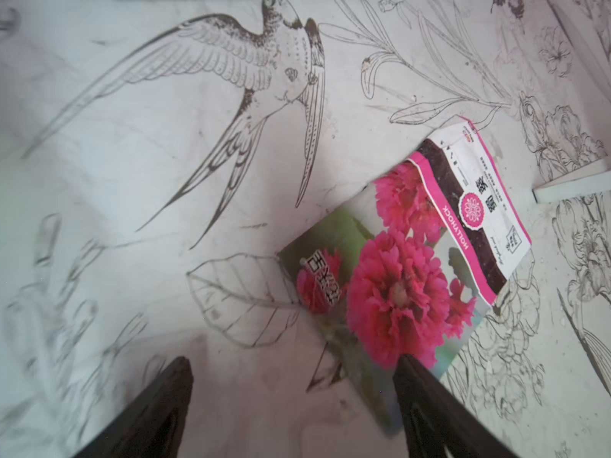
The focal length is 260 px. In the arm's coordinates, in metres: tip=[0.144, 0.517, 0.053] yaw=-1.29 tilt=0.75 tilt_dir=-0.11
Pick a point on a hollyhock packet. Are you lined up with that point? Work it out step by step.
Hollyhock packet: at (400, 269)
Spot straight below the gripper: (274, 353)
Error right in the picture ≈ 0.075 m
Error up in the picture ≈ 0.039 m
Picture right, in the arm's axes = (cos(yaw), sin(yaw)) = (cos(-1.29), sin(-1.29)) = (0.277, -0.961)
Picture up, in the arm's axes = (-sin(yaw), cos(yaw)) = (0.961, 0.277)
Move = error right * picture right + error up * picture up = 0.075 * (0.277, -0.961) + 0.039 * (0.961, 0.277) = (0.058, -0.061) m
Target = tip + move = (0.144, 0.517) + (0.058, -0.061) = (0.202, 0.456) m
Distance to move = sqrt(0.058^2 + (-0.061)^2) = 0.084 m
Lined up (within 0.02 m)? 0.084 >= 0.02, so no
